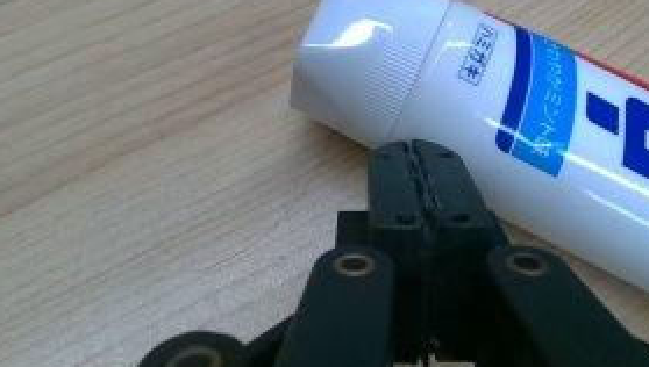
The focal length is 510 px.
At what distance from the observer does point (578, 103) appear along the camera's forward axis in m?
0.096

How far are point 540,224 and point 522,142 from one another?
0.020m

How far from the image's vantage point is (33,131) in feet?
0.439

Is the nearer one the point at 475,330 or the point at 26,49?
the point at 475,330

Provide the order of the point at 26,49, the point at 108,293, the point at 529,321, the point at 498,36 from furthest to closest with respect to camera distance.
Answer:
the point at 26,49
the point at 108,293
the point at 498,36
the point at 529,321

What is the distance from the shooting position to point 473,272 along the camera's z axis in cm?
7.4

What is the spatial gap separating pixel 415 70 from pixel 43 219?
3.74 inches

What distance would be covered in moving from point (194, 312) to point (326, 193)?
4.1cm

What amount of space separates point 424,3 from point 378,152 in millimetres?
33

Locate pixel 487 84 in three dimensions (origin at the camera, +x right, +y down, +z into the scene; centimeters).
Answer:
(3.2, -1.9, 9.6)

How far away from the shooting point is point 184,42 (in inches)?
5.66

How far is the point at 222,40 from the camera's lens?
0.144 m

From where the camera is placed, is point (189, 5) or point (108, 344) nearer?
point (108, 344)

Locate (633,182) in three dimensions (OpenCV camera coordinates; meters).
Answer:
(0.060, 0.000, 0.094)

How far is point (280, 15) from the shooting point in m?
0.147

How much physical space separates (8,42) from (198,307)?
9.4 cm

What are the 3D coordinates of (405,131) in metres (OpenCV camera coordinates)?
(0.016, -0.010, 0.098)

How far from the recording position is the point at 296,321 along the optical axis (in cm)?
6.2

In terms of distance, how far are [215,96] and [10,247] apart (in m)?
0.060

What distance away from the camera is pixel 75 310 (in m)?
0.118

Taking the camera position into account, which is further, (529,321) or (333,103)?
(333,103)

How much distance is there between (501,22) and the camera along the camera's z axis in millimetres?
103

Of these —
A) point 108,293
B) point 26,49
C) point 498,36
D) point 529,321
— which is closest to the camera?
point 529,321
